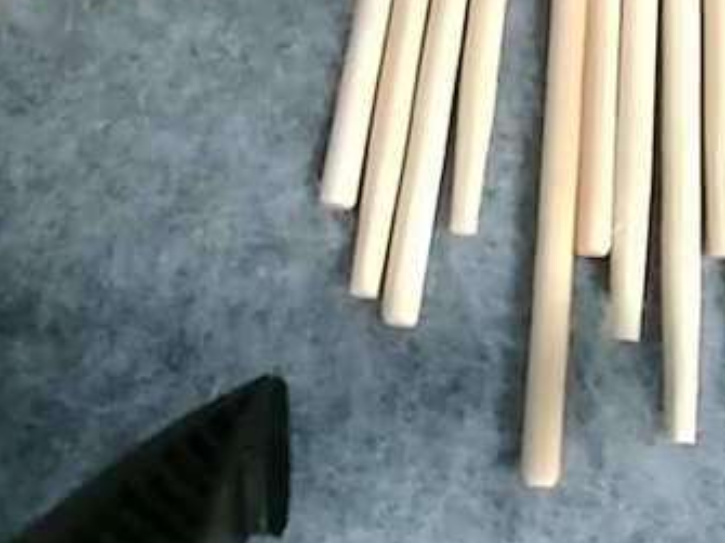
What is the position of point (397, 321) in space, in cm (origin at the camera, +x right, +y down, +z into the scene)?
(0.5, 0.7, 14.5)

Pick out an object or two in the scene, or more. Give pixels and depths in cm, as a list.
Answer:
- chopsticks (715, 91): 15.4 cm

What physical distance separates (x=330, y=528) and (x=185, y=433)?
3.9cm

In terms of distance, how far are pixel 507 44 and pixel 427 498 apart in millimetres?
72

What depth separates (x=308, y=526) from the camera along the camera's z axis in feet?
0.467

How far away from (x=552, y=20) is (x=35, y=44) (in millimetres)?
81

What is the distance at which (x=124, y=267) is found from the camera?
14.5 centimetres

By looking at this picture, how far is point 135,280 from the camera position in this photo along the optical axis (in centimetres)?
14.5

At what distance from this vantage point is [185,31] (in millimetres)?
151

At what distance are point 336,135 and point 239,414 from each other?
0.163 ft

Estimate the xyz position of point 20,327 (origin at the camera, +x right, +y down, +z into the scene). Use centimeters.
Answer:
(-5.0, 0.8, 14.2)

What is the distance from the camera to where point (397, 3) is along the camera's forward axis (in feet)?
0.499

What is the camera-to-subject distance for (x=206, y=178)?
148 millimetres

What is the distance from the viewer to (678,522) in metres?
0.148

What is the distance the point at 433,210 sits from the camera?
0.147m
